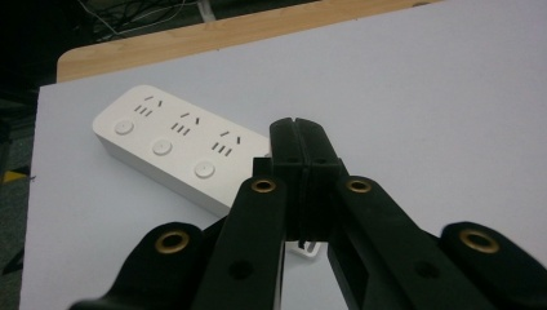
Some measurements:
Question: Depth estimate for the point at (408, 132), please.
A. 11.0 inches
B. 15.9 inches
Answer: A. 11.0 inches

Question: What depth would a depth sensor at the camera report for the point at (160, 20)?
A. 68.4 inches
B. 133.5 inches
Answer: A. 68.4 inches

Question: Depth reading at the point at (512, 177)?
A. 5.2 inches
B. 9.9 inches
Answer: B. 9.9 inches

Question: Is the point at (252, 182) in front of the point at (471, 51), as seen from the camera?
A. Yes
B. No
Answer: A. Yes

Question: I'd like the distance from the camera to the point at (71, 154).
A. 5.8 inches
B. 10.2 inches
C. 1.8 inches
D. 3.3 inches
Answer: B. 10.2 inches

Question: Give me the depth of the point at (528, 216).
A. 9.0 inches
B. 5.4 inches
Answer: A. 9.0 inches

